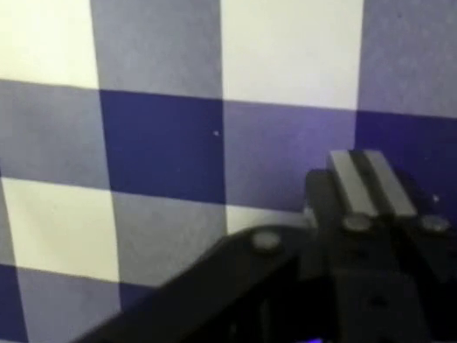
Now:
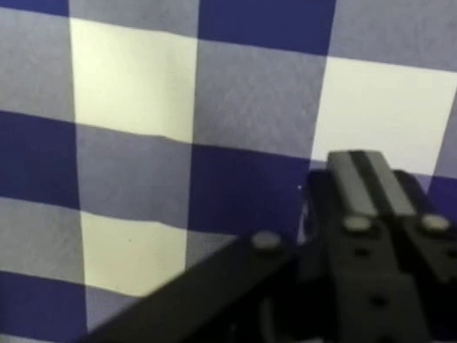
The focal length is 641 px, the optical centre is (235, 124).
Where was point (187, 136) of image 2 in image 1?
[93, 82]
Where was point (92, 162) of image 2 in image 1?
[5, 121]
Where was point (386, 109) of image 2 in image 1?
[291, 34]
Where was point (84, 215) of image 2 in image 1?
[5, 183]
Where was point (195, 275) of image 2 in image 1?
on the gripper
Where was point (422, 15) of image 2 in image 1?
out of view
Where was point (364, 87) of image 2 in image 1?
[264, 9]
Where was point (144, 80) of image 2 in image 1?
[42, 23]
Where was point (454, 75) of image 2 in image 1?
out of view
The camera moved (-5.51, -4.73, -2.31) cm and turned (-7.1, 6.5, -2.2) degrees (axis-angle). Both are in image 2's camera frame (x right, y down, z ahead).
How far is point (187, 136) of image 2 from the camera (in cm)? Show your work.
In image 1: (93, 82)
Lens distortion: small
Corrected for the turn = (93, 82) rotated by (7.1, -6.5, 2.2) degrees = (15, -9)
Disparity in x = 15 - 187 = -172 px
Pixels from centre = 15 - 235 = -220 px
Depth = (focal length * move right - pixels from centre * move ahead) / disparity = (641 * (-5.51) - (-220) * (-2.31)) / (-172) = (-3531.91 - 508.2) / (-172) = -4040.11 / (-172) = 23.5 cm
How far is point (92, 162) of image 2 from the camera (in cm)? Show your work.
In image 1: (5, 121)
Lens distortion: small
Corrected for the turn = (5, 121) rotated by (7.1, -6.5, 2.2) degrees = (-82, 28)
Disparity in x = -82 - 92 = -174 px
Pixels from centre = -82 - 235 = -317 px
Depth = (focal length * move right - pixels from centre * move ahead) / disparity = (641 * (-5.51) - (-317) * (-2.31)) / (-174) = (-3531.91 - 732.27) / (-174) = -4264.18 / (-174) = 24.5 cm
